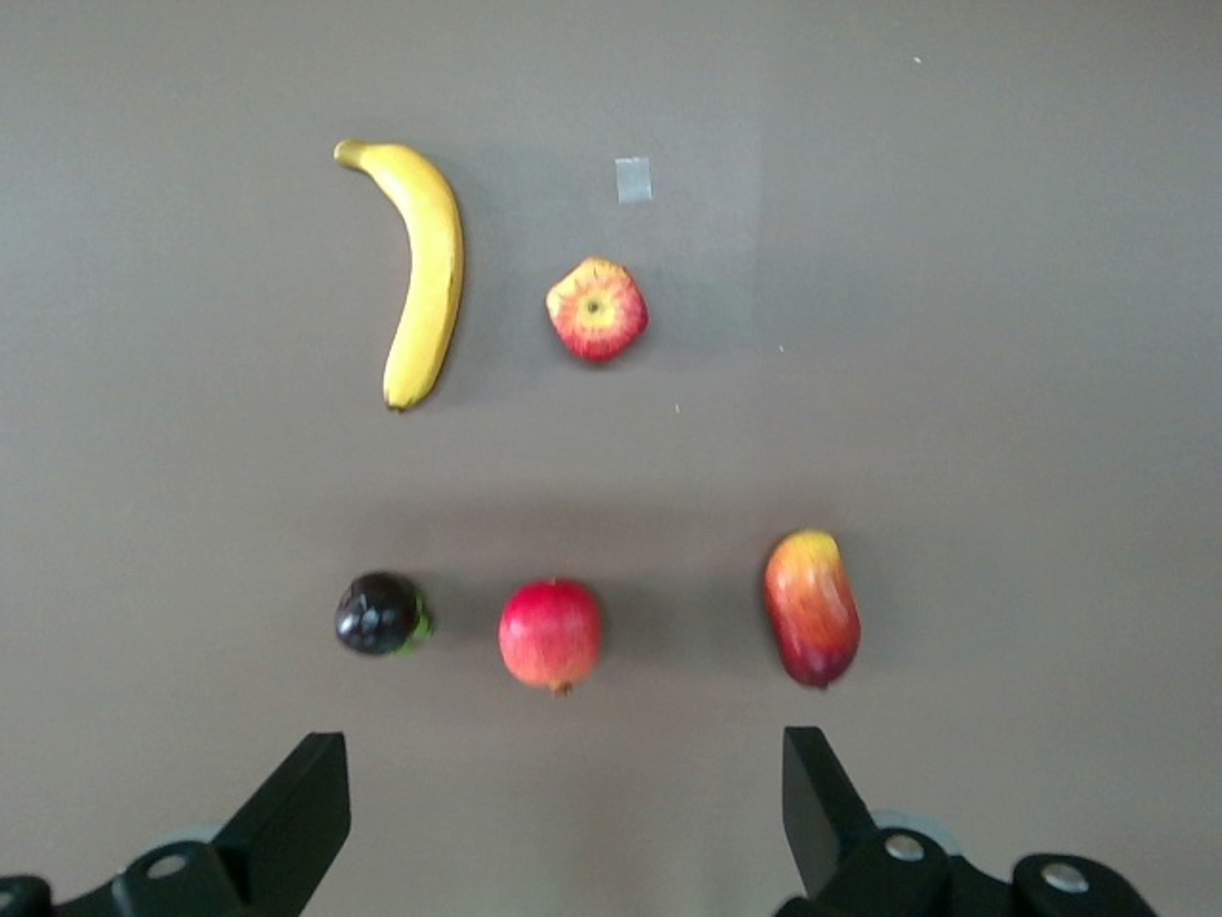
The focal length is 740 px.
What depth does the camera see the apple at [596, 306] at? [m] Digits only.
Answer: 0.490
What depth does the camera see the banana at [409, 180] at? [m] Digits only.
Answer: 0.503
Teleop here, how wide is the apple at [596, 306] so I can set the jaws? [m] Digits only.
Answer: 0.063
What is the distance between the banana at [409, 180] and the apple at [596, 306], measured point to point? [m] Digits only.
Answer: 0.157
